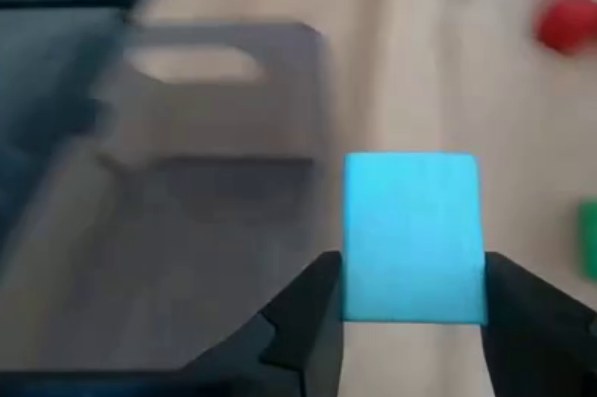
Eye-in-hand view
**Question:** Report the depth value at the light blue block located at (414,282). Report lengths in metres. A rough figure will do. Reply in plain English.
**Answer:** The estimated depth of the light blue block located at (414,282) from the camera is 0.10 metres.

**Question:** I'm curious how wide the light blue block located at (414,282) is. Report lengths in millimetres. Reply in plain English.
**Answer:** A grasp on the light blue block located at (414,282) requires a jaw opening of about 28 millimetres.

